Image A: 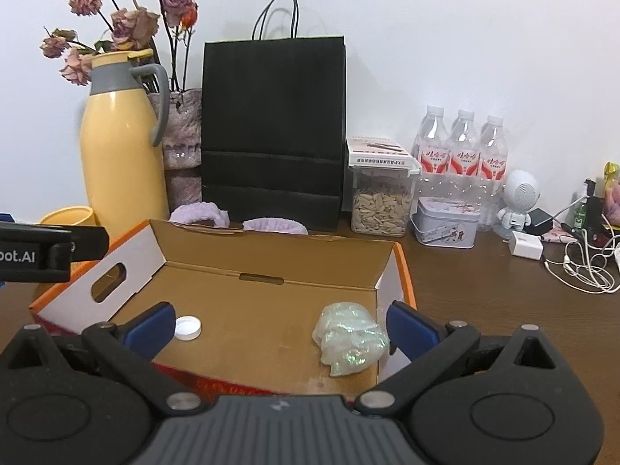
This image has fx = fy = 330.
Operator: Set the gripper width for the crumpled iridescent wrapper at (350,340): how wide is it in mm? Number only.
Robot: 56
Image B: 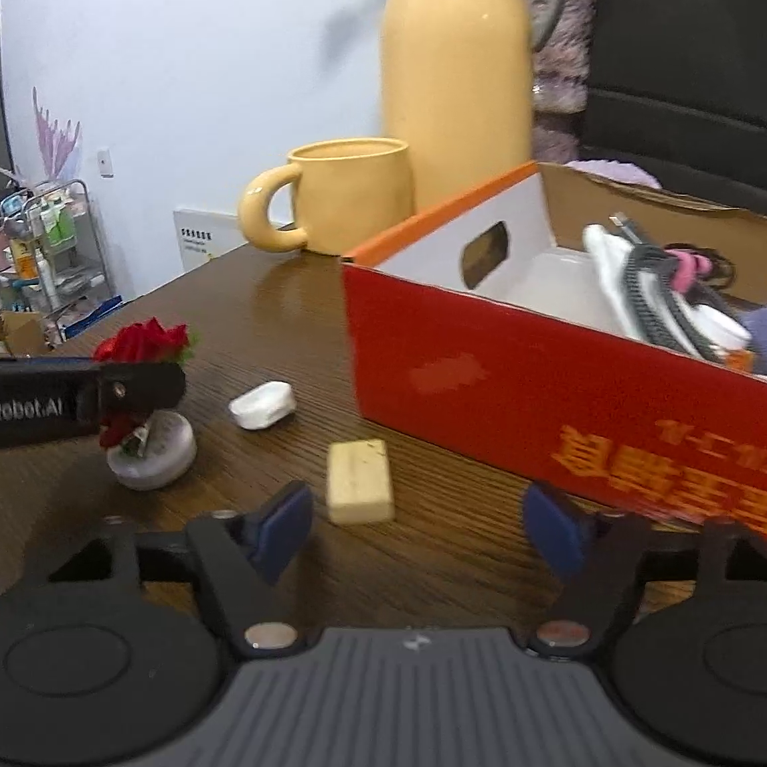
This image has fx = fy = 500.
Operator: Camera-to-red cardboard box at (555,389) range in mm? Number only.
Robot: 153
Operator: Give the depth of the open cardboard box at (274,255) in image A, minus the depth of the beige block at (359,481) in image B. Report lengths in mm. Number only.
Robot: 242
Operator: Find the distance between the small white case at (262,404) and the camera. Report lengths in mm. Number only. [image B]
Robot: 204
